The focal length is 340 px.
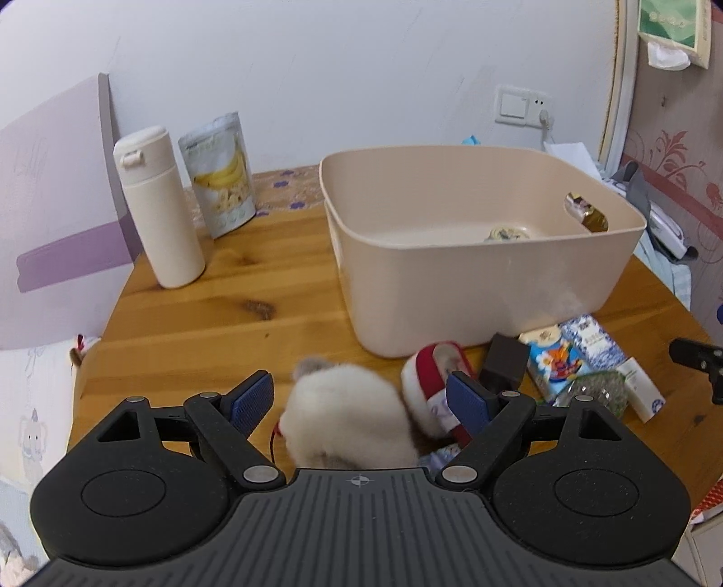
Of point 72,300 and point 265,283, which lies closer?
point 265,283

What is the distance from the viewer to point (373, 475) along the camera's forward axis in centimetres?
6.1

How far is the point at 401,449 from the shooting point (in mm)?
180

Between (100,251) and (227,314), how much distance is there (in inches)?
17.46

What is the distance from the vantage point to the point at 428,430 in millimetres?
207

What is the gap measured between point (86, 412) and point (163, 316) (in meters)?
0.138

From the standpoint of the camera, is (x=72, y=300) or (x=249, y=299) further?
(x=72, y=300)

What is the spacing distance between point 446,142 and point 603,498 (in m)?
0.735

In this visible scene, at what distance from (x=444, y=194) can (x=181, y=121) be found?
1.663ft

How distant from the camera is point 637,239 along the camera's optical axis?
0.223 metres

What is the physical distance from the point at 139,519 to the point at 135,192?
32.8 cm

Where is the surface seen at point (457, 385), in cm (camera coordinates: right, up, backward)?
(3.9, -3.6, -12.9)

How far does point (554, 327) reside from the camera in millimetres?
269

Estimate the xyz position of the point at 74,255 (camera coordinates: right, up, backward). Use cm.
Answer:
(-59.0, 8.4, -50.8)

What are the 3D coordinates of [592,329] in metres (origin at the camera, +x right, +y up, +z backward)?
(0.219, -0.031, -0.262)

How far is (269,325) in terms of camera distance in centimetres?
31.0

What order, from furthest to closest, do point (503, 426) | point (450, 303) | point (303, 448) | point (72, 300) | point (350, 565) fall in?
point (72, 300) → point (450, 303) → point (303, 448) → point (503, 426) → point (350, 565)

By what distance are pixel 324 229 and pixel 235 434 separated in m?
0.387

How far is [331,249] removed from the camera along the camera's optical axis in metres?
0.406

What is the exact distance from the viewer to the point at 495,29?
0.496 m

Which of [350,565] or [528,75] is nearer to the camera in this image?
[350,565]

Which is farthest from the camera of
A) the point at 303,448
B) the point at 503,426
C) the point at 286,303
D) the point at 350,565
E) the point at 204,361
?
the point at 286,303

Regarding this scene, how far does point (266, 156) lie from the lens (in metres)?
0.609
